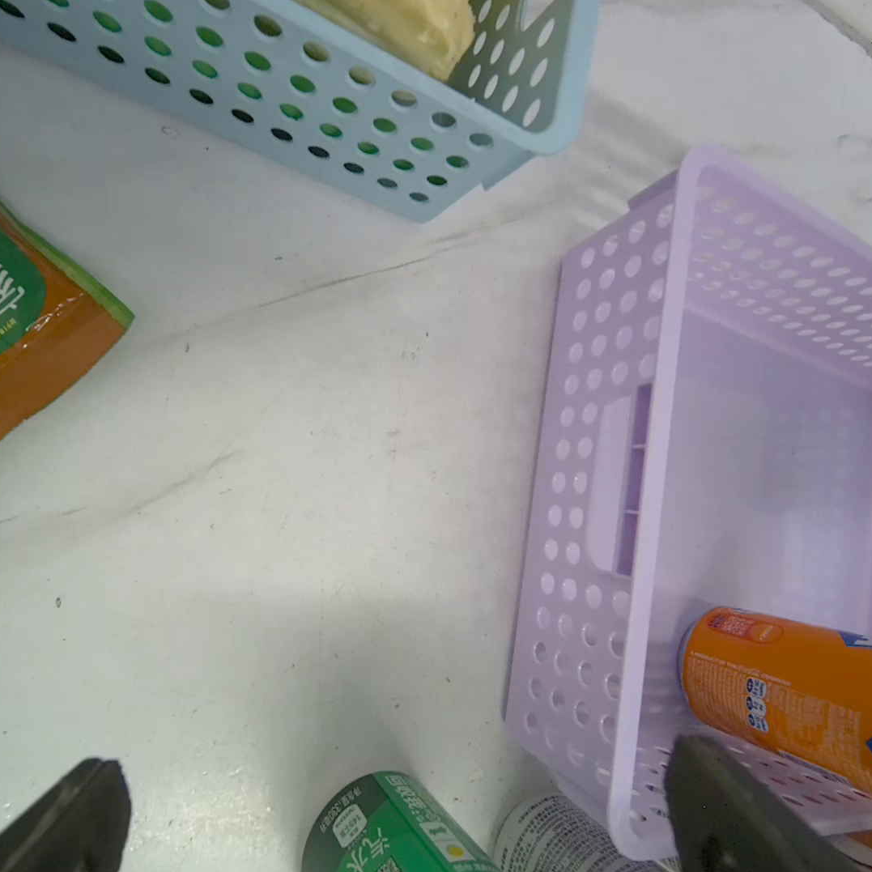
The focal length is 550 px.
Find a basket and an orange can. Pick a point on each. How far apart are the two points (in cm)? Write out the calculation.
Basket: pixel (794, 440), depth ≈ 36.0 cm
Orange can: pixel (859, 706), depth ≈ 22.8 cm
Gap across the image ≈ 13.4 cm
Depth gap = 36.0 - 22.8 = 13.2 cm
Total distance = sqrt(gap across the image^2 + depth gap^2) = sqrt(13.4^2 + 13.2^2) = 18.8 cm
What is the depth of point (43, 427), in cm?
19.2
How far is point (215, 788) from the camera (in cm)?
21.6
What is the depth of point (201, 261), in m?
0.21
